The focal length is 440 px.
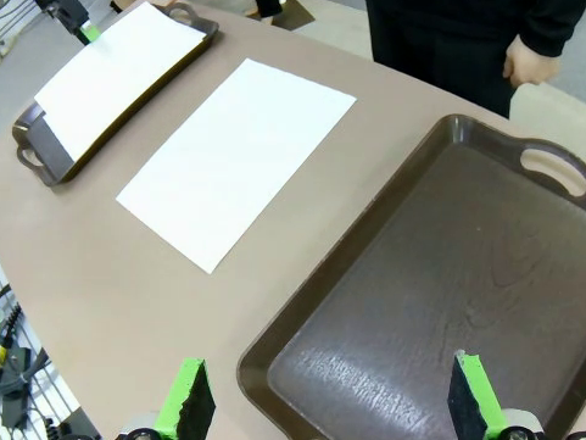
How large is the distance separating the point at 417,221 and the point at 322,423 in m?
0.229

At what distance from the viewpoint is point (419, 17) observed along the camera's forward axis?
25.42 inches

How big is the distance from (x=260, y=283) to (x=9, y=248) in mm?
499

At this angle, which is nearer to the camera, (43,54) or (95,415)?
(95,415)

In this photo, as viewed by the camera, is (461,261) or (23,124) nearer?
(461,261)

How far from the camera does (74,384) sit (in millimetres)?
533

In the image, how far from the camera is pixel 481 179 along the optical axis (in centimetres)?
45.0

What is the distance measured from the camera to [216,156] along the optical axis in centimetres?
62.5

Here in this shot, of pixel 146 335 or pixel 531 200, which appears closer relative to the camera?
pixel 531 200

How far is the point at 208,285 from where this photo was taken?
528 millimetres

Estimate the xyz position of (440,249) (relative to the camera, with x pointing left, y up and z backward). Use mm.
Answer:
(-149, -29, -432)

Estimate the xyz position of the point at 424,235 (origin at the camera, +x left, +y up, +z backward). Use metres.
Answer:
(-0.136, -0.016, -0.446)

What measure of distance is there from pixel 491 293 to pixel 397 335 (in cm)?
10.0

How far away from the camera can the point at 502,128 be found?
0.470m

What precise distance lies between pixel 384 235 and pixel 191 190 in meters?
0.288

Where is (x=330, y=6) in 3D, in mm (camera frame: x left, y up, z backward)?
(-183, 1105, -2120)

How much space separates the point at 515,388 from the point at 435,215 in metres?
0.196

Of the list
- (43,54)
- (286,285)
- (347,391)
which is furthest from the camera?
(43,54)

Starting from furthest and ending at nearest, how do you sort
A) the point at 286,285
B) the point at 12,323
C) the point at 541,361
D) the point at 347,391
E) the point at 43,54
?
1. the point at 43,54
2. the point at 12,323
3. the point at 286,285
4. the point at 347,391
5. the point at 541,361

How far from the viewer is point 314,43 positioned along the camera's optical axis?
666 millimetres

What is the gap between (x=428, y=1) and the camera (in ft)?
1.990

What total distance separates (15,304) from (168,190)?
395mm

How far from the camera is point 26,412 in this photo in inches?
23.86
